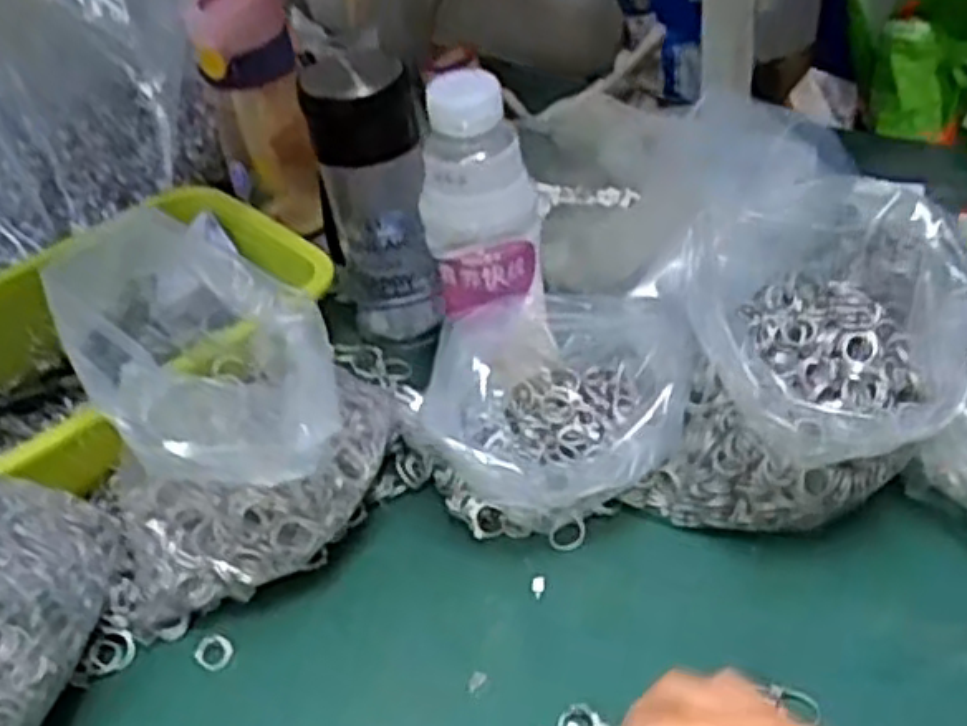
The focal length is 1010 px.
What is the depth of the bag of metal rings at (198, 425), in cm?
53.4
